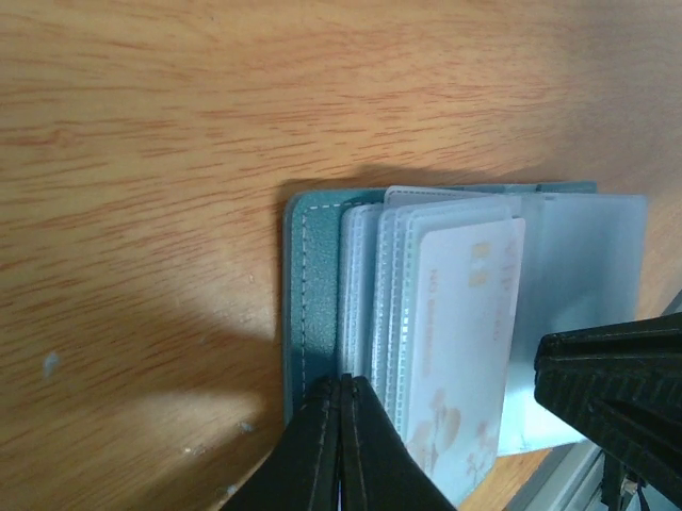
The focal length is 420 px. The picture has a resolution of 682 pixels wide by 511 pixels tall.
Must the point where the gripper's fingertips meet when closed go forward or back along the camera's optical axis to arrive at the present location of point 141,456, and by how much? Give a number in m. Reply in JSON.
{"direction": "back", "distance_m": 0.022}

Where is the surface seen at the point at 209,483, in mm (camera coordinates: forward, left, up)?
(83, 26, -47)

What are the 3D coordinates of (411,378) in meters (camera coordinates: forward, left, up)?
(0.097, -0.017, -0.029)

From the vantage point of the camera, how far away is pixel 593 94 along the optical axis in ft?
0.581

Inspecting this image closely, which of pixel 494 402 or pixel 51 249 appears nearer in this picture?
pixel 51 249

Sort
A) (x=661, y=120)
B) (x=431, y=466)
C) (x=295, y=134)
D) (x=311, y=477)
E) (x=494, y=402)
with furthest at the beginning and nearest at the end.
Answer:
(x=661, y=120) > (x=494, y=402) > (x=431, y=466) > (x=295, y=134) > (x=311, y=477)

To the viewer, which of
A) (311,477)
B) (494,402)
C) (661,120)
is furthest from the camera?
(661,120)

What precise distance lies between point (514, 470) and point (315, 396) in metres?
0.152

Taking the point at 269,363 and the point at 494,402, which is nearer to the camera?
the point at 269,363

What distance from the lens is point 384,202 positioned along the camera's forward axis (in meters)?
0.093

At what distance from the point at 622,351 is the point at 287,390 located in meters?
0.105

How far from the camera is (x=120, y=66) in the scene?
6.2 centimetres

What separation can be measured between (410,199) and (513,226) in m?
0.038

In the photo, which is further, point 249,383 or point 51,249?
point 249,383

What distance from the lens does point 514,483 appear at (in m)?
0.189

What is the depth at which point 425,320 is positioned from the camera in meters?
0.097

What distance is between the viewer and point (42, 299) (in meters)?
0.060

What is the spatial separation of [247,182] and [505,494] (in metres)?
0.186

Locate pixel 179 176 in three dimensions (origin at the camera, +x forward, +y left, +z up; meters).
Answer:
(0.070, 0.027, 0.013)

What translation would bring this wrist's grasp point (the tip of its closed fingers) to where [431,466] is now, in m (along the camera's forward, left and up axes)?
(0.015, -0.024, -0.023)

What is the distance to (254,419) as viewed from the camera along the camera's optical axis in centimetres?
8.8

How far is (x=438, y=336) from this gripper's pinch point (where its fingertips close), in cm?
2.8

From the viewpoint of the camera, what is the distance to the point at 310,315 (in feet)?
0.288

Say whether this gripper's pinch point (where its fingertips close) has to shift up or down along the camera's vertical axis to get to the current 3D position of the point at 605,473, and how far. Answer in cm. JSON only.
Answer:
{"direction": "down", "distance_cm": 11.8}

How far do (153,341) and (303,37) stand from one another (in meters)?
0.064

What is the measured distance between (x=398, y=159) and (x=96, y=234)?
69 millimetres

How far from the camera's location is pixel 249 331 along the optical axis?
0.084m
